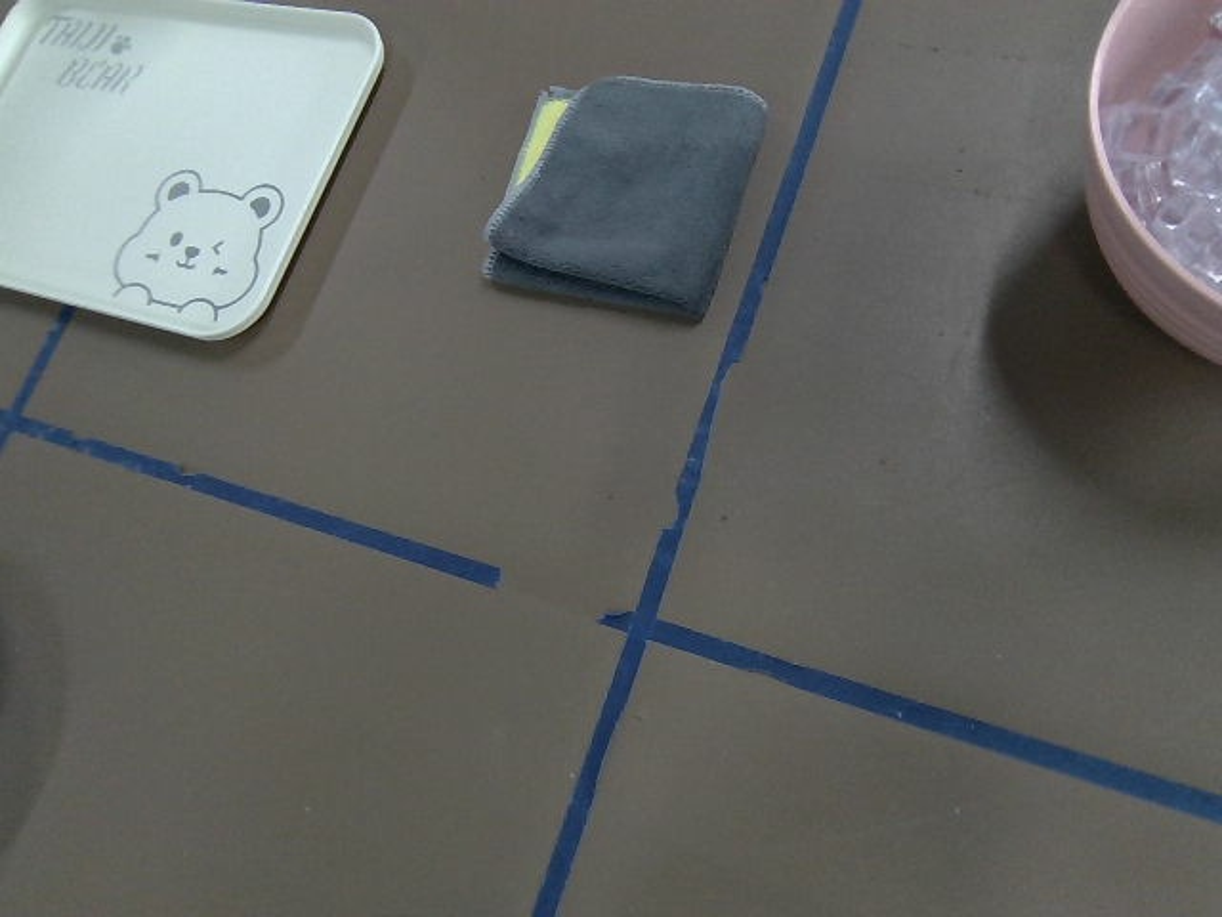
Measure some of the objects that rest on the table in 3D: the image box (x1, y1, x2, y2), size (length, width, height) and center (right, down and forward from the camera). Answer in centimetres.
gray folded cloth: [485, 76, 766, 321]; [13.0, 12.4, 1.9]; [0.6, -14.0, 45.5] cm

